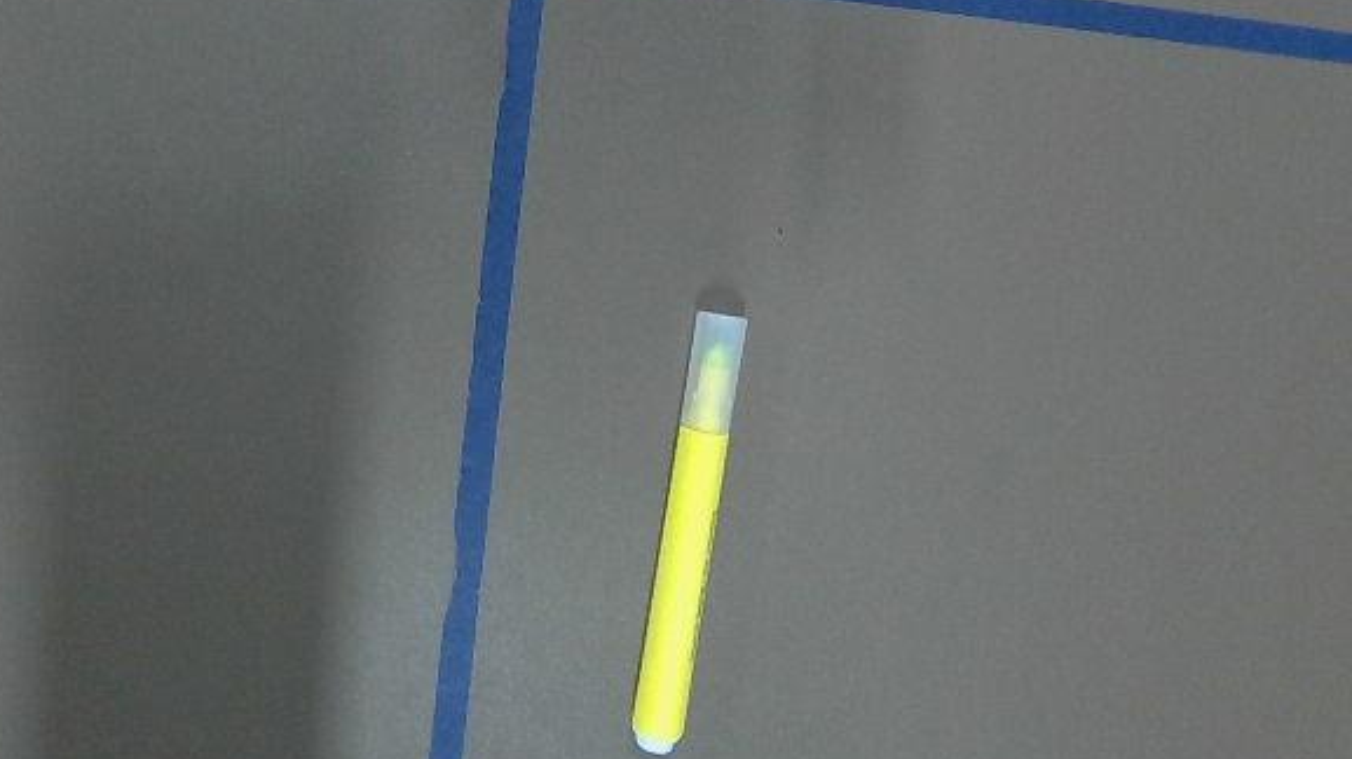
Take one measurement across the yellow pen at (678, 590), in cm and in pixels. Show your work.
True span ≈ 13.8 cm
Opposite edges: (653, 752), (722, 315)
Apparent span = sqrt((722 - 653)^2 + (752 - 315)^2) = 442 px
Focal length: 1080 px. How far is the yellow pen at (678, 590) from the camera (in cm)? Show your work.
Depth = focal length * true span / apparent span = 1080 * 13.8 / 442 = 33.7 cm
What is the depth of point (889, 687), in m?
0.343
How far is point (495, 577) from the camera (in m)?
0.332
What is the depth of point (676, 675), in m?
0.335
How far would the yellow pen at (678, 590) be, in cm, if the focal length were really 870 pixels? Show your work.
Depth = focal length * true span / apparent span = 870 * 13.8 / 442 = 27.2 cm
